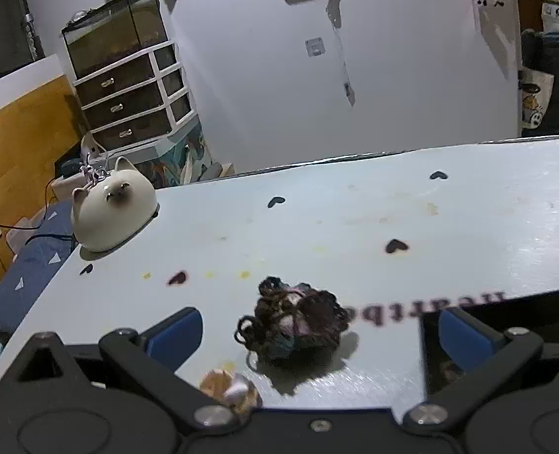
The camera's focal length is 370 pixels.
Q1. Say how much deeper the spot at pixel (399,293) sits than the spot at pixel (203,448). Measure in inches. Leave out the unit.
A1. 13

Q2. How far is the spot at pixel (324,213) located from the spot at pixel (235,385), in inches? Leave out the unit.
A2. 12

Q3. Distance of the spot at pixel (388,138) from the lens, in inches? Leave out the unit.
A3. 47

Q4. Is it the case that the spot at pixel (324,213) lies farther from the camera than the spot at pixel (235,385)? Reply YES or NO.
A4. YES.

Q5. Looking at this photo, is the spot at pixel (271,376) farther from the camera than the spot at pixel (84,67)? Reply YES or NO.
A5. NO.

